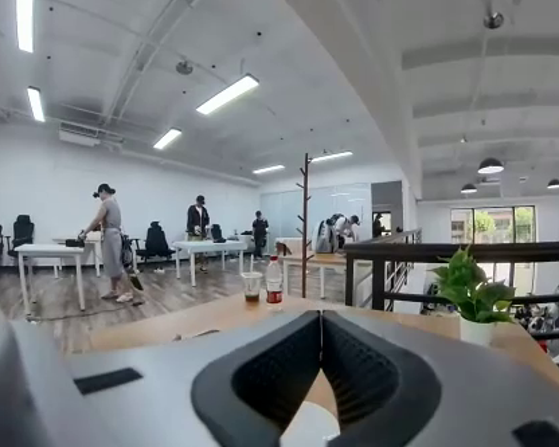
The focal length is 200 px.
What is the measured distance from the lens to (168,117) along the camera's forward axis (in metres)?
4.556

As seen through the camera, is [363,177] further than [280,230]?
No

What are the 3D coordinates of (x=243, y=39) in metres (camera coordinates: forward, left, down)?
(2.375, 0.644, -2.664)

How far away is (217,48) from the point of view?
8.336 feet

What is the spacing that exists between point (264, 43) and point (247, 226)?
620.6cm

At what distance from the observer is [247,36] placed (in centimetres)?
232.1

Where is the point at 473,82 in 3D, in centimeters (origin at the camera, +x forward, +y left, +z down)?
(219.6, -349.1, -266.7)

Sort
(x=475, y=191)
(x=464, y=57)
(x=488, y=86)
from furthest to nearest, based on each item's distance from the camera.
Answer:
(x=475, y=191), (x=488, y=86), (x=464, y=57)

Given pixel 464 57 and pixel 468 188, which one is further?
pixel 468 188

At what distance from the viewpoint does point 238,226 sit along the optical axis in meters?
7.587

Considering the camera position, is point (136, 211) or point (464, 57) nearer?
point (464, 57)

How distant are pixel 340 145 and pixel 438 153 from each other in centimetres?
328.5

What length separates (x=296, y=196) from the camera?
6.636 m

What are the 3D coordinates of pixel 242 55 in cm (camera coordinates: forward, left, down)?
(270.7, 70.1, -265.1)

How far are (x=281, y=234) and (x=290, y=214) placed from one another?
0.742 m

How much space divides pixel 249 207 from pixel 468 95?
7.557 metres

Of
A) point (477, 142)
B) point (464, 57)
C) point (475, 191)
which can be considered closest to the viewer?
point (464, 57)

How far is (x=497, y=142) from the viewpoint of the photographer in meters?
3.609

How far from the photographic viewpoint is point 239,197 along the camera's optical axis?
7.740 metres

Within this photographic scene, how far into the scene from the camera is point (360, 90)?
1.326 meters

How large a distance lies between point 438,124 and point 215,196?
24.010 ft

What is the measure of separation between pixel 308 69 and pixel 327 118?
5.843 ft

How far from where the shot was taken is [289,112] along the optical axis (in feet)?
14.495
